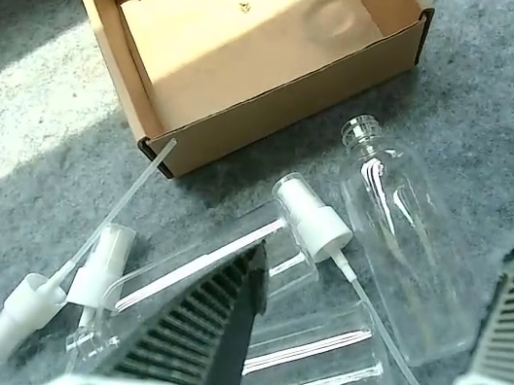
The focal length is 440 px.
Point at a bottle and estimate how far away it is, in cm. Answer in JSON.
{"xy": [400, 221], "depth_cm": 21.3}
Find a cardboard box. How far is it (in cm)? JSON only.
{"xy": [221, 56], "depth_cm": 26.5}
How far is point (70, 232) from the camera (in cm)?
23.7
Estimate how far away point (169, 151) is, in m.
0.21
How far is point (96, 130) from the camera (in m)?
0.26
